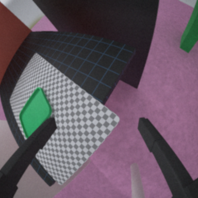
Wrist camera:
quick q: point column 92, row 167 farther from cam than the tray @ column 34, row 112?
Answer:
Yes
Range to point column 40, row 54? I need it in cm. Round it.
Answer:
33 cm
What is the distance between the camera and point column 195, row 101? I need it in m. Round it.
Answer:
0.78 m
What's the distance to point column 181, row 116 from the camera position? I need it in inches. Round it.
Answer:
32 in
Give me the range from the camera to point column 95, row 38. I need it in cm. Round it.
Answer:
26 cm
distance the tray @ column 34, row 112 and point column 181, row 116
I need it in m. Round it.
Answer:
1.31 m
